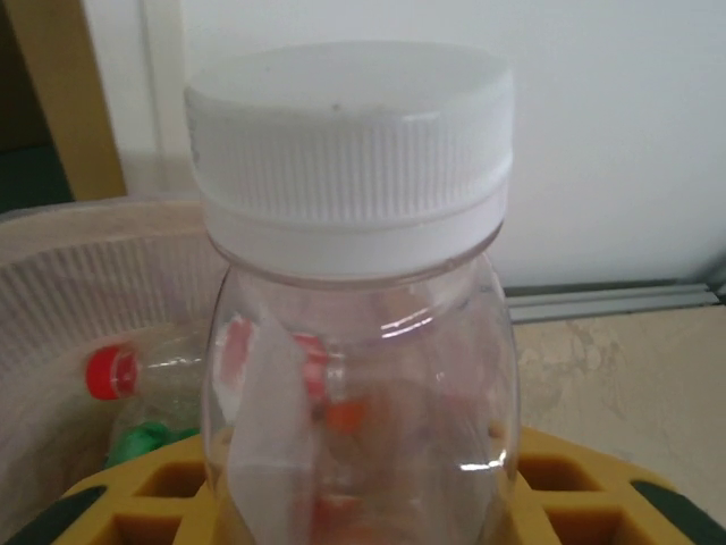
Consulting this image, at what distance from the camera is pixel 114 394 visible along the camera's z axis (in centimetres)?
27.6

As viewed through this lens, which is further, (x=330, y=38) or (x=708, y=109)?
(x=708, y=109)

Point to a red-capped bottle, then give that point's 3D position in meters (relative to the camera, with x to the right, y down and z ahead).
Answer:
(114, 372), at (-0.154, 0.065, 0.276)

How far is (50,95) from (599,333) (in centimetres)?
71.8

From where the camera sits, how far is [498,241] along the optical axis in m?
0.629

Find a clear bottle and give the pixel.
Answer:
[357,341]

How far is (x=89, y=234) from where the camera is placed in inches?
8.84

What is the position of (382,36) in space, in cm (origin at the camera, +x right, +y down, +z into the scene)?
(2.0, -19.5, 36.8)

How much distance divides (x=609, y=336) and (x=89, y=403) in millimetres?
665

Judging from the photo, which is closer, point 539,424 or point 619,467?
point 619,467

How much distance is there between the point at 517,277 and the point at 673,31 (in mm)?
386

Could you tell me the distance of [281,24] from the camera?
34.5 centimetres

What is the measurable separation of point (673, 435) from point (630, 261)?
30.4 centimetres

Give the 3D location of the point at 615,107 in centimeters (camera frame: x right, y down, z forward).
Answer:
(28.2, -17.8, 48.0)

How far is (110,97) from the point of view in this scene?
1.185 ft

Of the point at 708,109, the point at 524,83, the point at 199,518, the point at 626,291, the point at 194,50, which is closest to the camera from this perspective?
the point at 199,518

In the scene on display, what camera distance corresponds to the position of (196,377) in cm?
31.5

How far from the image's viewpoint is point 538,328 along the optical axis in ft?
2.087

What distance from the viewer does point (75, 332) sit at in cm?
26.5
